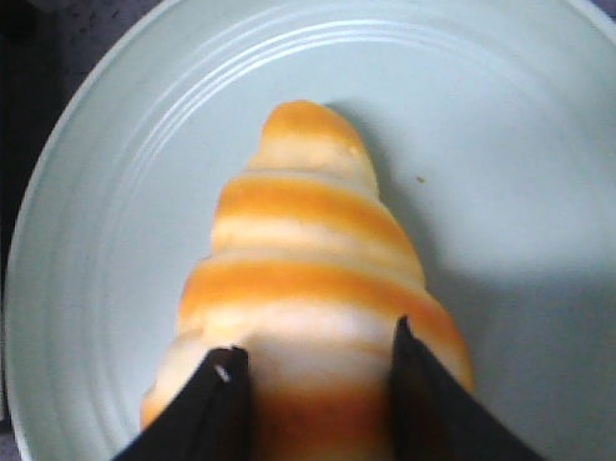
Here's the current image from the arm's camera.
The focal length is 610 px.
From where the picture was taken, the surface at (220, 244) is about 0.155 m away.
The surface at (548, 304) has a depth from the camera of 0.158 m.
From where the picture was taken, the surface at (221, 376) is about 0.099 m away.
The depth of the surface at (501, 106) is 0.170 m.
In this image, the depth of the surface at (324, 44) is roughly 0.193 m.
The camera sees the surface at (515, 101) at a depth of 0.168 m.
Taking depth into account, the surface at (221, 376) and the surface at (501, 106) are 0.114 m apart.
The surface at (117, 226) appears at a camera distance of 0.210 m.
